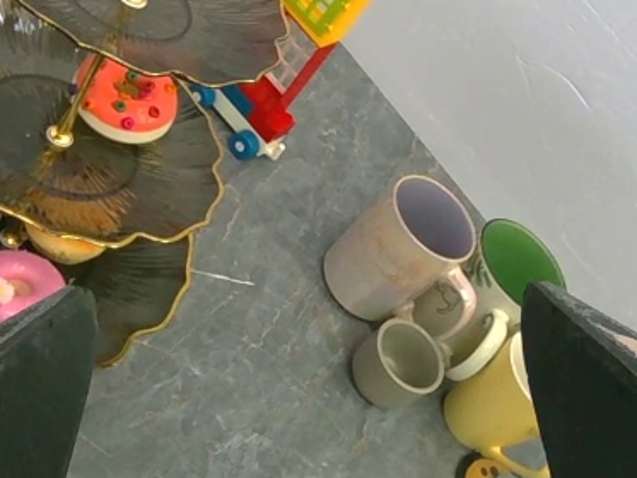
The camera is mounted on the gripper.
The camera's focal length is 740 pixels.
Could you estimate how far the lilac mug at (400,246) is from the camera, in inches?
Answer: roughly 23.7in
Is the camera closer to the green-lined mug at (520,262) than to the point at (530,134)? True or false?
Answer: true
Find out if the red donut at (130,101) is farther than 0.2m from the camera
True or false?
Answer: true
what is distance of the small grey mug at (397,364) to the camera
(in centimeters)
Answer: roughly 63.3cm
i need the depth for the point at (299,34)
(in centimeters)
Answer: roughly 64.5cm
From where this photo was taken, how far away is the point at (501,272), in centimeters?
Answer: roughly 68.3cm
